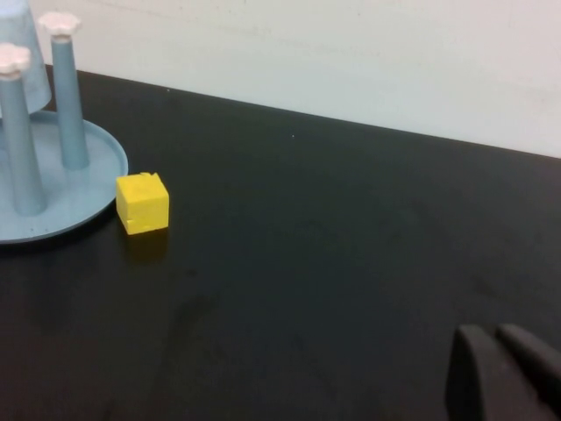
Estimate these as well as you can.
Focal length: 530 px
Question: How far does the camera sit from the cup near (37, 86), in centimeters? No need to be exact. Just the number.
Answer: 39

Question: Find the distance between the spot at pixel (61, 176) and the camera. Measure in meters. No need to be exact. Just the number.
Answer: 0.39

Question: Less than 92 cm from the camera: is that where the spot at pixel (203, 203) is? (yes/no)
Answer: yes

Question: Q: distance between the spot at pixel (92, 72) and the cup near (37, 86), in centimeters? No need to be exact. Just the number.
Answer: 15

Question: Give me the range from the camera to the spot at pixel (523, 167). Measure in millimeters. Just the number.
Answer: 528

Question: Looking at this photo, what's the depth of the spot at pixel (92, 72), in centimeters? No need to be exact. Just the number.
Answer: 53

